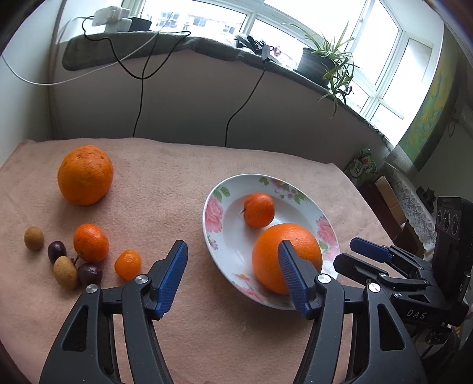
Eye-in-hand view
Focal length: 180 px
To place the pink cloth at pixel column 177, row 183 at the small mandarin, the robot would have to move it horizontally to the right in the image.
Given the location of the pink cloth at pixel column 177, row 183, the move that brings the floral plate at pixel column 212, row 213 there in camera terms is 5.3cm left, 3.4cm up and 4.7cm forward.
